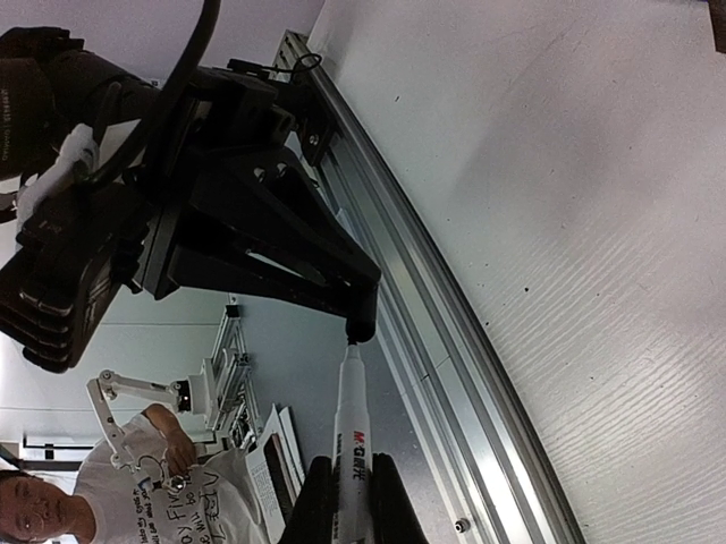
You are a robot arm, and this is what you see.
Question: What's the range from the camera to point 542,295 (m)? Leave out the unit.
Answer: 0.225

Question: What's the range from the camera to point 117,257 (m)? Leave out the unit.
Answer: 0.096

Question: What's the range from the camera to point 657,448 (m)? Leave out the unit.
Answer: 0.149

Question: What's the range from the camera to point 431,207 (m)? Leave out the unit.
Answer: 0.318

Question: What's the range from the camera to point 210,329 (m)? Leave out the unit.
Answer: 1.715

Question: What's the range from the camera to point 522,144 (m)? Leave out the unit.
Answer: 0.237

